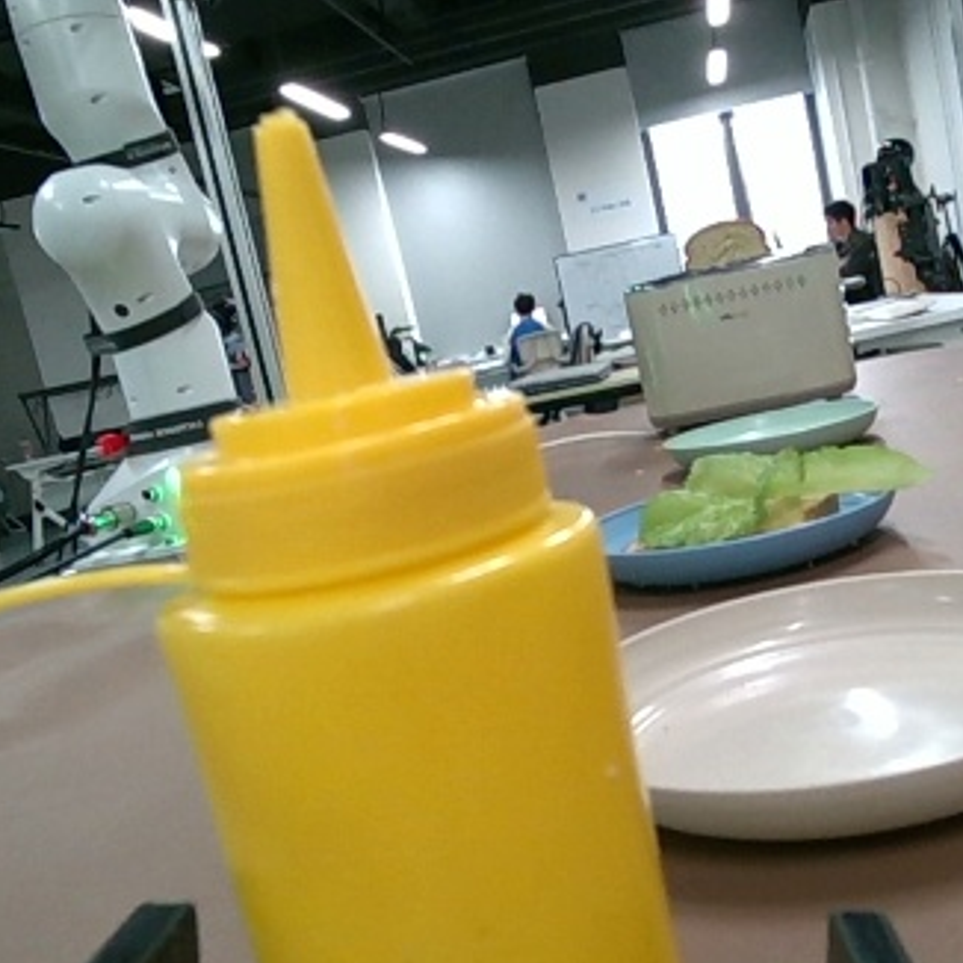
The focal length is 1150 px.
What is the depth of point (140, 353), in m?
1.16
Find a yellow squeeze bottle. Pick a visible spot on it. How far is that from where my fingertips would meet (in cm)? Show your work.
Where the fingertips would meet: pixel (522, 938), depth ≈ 16.4 cm
Yellow squeeze bottle: pixel (391, 642), depth ≈ 10.9 cm
Ahead = object depth − fingertip depth = 10.9 − 16.4 = -5.5 cm
Right of the fingertips ≈ -0.9 cm
Down from the fingertips ≈ -4.8 cm
Straight-line distance = √(ahead² + right² + down²) = √((-5.5)² + (-0.9)² + (-4.8)²) = 7.4 cm
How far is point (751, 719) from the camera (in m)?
0.40
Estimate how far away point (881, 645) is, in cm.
43.8
